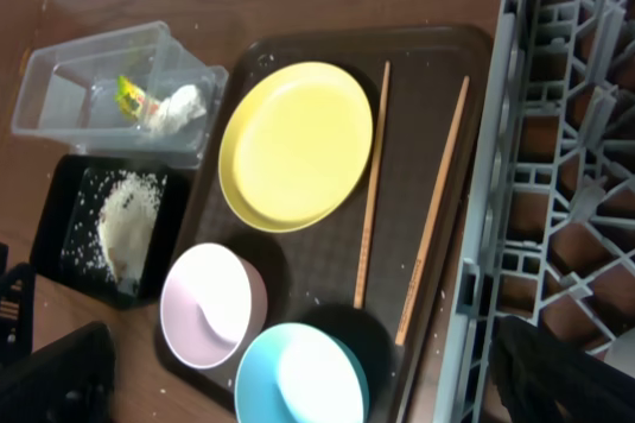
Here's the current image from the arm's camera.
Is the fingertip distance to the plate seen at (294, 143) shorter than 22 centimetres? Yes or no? No.
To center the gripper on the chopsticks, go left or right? right
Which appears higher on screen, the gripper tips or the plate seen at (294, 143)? The plate seen at (294, 143).
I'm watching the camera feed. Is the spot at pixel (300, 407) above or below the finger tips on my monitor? Below.
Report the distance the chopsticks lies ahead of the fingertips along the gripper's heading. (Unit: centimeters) 26.1
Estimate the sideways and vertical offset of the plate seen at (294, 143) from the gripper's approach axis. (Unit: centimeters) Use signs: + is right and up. [-0.4, -3.4]
